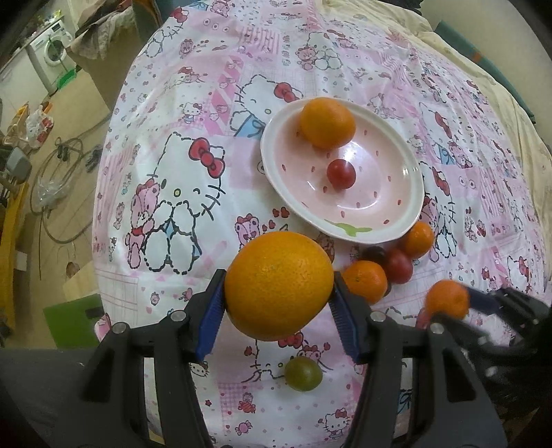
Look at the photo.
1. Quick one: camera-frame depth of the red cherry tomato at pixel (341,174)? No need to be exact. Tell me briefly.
21 cm, roughly.
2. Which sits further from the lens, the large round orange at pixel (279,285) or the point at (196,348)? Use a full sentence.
The farther one is the large round orange at pixel (279,285).
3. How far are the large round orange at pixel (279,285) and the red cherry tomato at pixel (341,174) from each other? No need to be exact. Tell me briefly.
They're about 16 cm apart.
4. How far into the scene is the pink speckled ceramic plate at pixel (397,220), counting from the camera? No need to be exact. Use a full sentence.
The pink speckled ceramic plate at pixel (397,220) sits about 20 cm away.
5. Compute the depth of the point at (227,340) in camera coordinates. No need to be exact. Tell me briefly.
It's roughly 15 cm from the lens.
